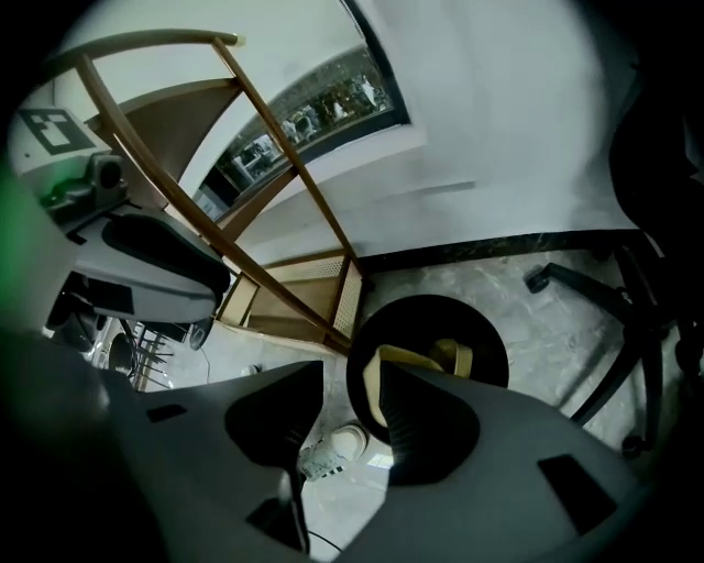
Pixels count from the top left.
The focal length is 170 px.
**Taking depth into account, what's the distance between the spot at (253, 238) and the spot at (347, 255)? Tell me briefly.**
It comes to 0.356 m.

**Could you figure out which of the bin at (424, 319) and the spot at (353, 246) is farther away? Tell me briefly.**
The spot at (353, 246), by depth.

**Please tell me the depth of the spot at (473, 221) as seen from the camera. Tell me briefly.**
0.357 m.

